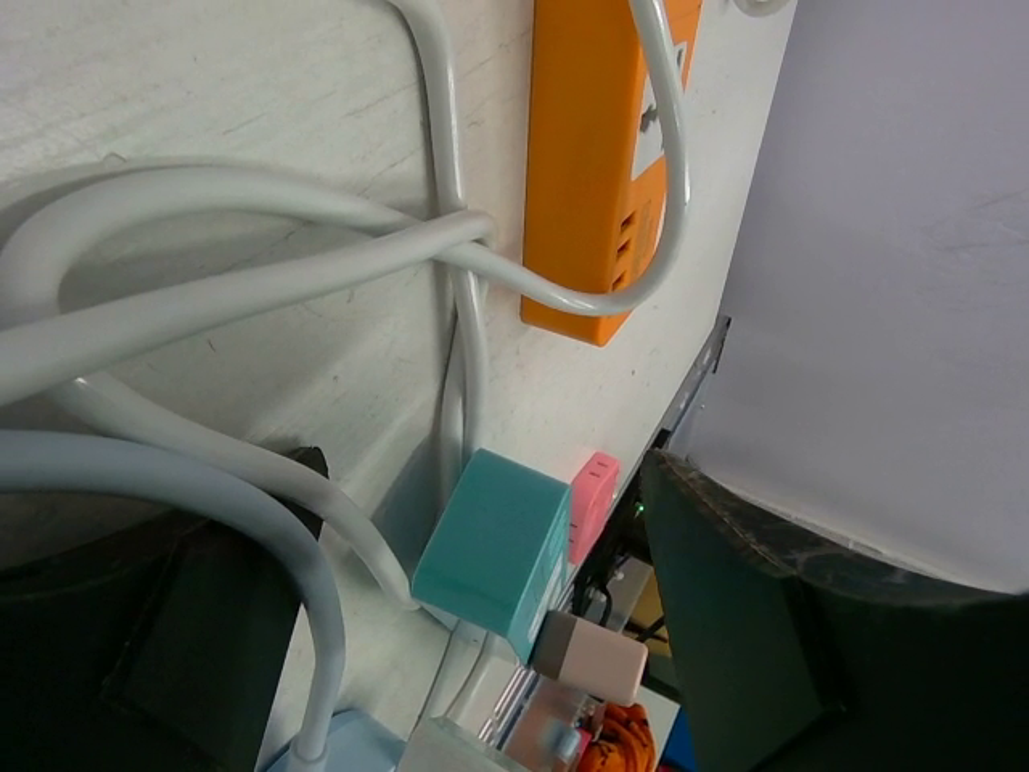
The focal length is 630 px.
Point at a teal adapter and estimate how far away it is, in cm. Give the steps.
Pixel: (491, 570)
Edges: (468, 621), (541, 474)
Apparent size = √((541 − 468)² + (621 − 474)²) = 164 px
Physical size ≈ 4.8 cm
Distance = focal length × physical size / apparent size = 630 × 4.8 / 164 = 18.4 cm
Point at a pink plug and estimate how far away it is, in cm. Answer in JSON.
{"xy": [595, 486], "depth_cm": 38.3}
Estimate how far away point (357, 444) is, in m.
0.166
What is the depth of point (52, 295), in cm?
8.5
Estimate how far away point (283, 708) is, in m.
0.180
